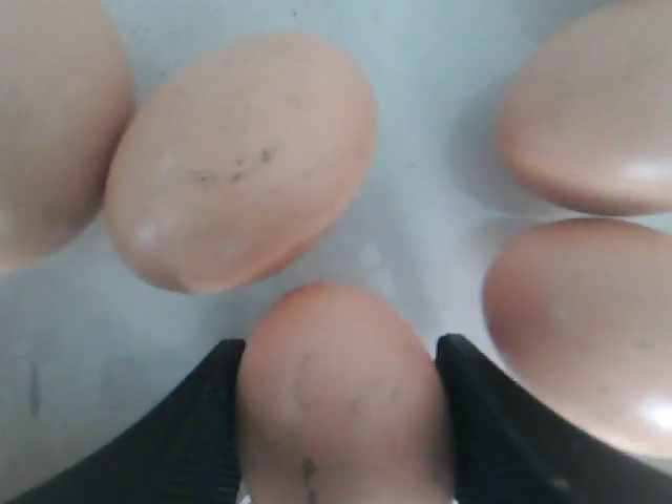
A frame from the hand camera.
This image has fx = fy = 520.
Length of the straight line joining pixel (525,428) and pixel (30,171)?
A: 4.7 cm
B: 8.7 cm
B
Depth of pixel (627,49) from the viewer?
A: 16.6 cm
B: 8.7 cm
B
Estimate the camera's range to pixel (154,285).
A: 19.8 cm
B: 9.6 cm
C: 4.6 cm
B
How much distance separates the camera from pixel (525,428)?
A: 7.8 cm
B: 12.4 cm
A
Could you work out the distance between pixel (154,285) and pixel (627,49)?
A: 16.7 cm
B: 9.1 cm
B
How far away from the viewer does pixel (293,145) sit?
A: 8.5 cm
B: 16.0 cm
A
What's the distance from my viewpoint to pixel (583,19)?
A: 6.4 cm
B: 9.7 cm
C: 14.5 cm
B
